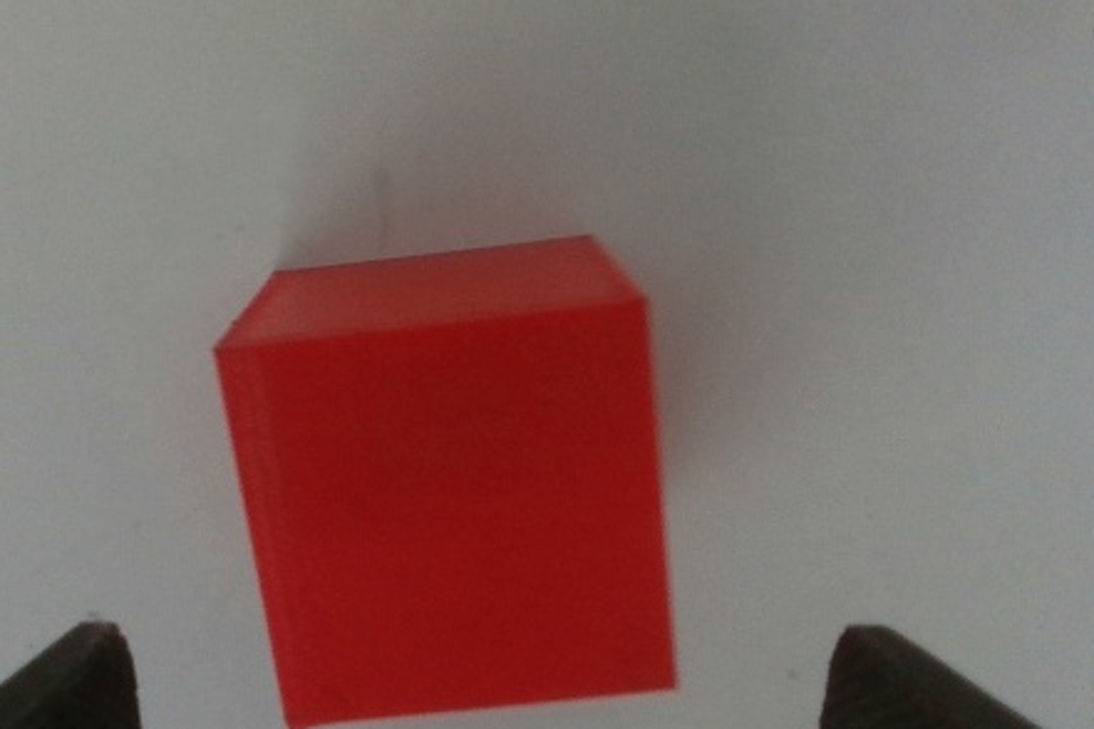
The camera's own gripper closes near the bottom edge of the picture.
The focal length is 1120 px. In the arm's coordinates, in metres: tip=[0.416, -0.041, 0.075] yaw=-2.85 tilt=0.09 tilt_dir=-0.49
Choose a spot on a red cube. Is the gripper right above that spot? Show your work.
Red cube: pixel (452, 507)
Spot straight below the gripper: (480, 614)
Offset right in the image: about -0.004 m
Offset up in the image: about 0.014 m
Image right, in the arm's axes = (cos(yaw), sin(yaw)) = (cos(-2.85), sin(-2.85)) = (-0.958, -0.287)
Image up, in the arm's axes = (-sin(yaw), cos(yaw)) = (0.287, -0.958)
Move = offset right * image right + offset up * image up = -0.004 * (-0.958, -0.287) + 0.014 * (0.287, -0.958) = (0.008, -0.012) m
Goal = tip + move = (0.416, -0.041) + (0.008, -0.012) = (0.424, -0.053) m
Distance to move = sqrt(0.008^2 + (-0.012)^2) = 0.014 m
Lined up (within 0.02 m)? 0.014 < 0.02, so yes
